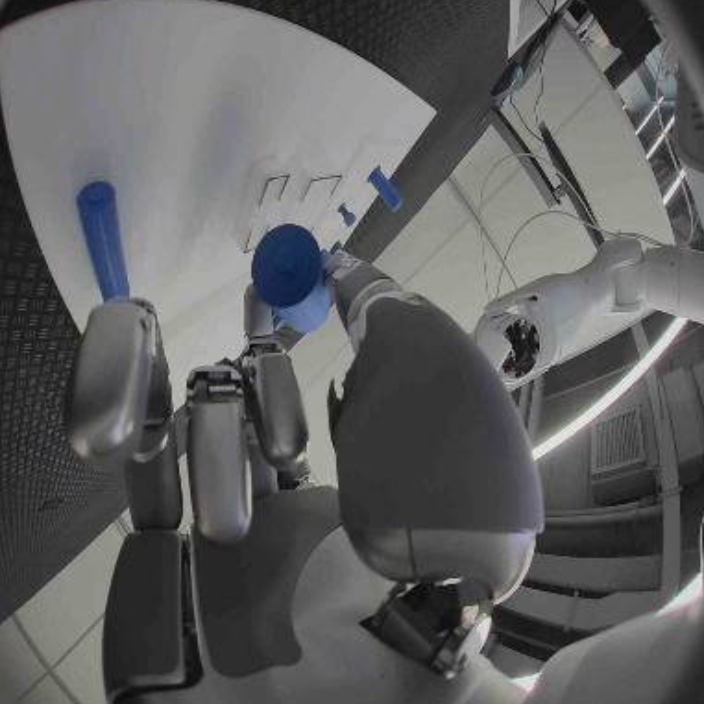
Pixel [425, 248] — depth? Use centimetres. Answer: About 175.0 centimetres
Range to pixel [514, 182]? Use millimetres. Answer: About 1213 millimetres
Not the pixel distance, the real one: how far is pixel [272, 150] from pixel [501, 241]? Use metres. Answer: About 1.733 metres
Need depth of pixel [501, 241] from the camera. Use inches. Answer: About 56.0 inches
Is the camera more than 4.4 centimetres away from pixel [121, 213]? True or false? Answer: True
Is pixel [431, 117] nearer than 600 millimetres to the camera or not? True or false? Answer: True
